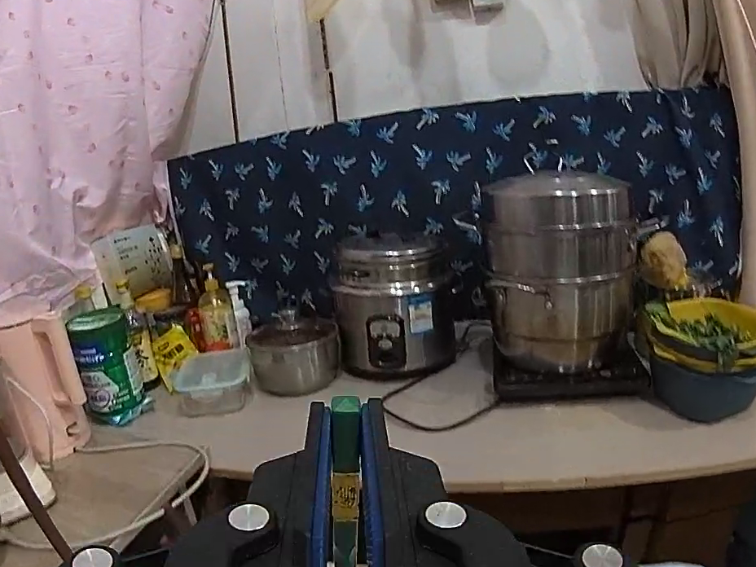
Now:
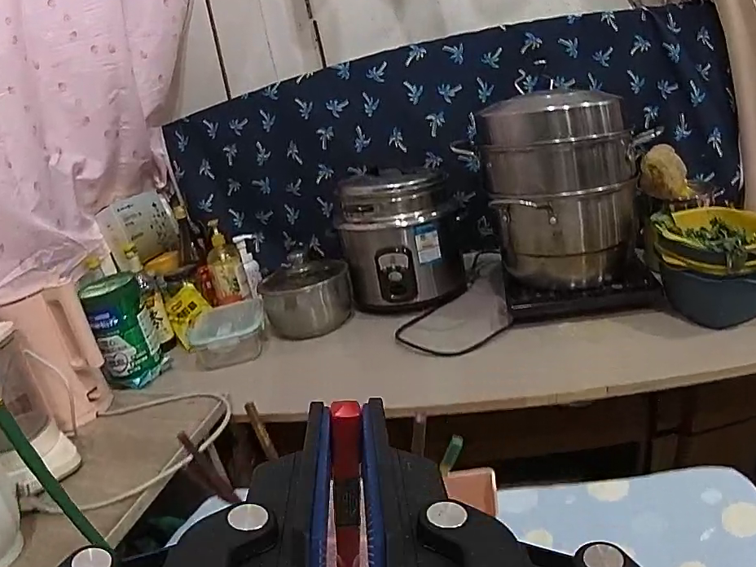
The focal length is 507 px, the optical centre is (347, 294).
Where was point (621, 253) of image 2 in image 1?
[612, 341]
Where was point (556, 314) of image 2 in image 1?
[543, 396]
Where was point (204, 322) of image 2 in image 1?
[189, 366]
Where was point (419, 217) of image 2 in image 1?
[415, 288]
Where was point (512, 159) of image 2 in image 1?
[514, 240]
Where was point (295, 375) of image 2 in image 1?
[276, 431]
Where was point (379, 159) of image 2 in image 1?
[380, 220]
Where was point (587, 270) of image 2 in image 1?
[578, 355]
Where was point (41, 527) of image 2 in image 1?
[10, 559]
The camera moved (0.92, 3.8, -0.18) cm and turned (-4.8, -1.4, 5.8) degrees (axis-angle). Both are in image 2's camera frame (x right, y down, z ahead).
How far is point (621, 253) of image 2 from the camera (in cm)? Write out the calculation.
Match in image 1: (612, 341)
Lens distortion: too large to triangulate
Estimated depth ≈ 78.2 cm
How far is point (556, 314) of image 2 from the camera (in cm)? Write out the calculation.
Match in image 1: (543, 396)
Lens distortion: too large to triangulate
Estimated depth ≈ 81.0 cm
